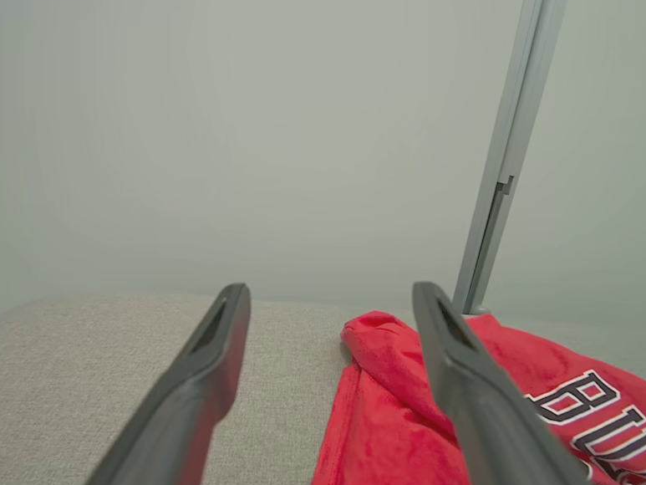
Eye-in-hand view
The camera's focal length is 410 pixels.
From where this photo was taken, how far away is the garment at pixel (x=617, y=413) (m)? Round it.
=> 0.25 m
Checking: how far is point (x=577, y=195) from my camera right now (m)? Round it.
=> 0.74 m
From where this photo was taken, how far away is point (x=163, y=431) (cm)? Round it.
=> 7 cm
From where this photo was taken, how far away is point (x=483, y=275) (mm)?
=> 793 mm
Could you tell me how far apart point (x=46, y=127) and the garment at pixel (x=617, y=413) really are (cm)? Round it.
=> 83 cm
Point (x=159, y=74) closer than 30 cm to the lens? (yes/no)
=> no
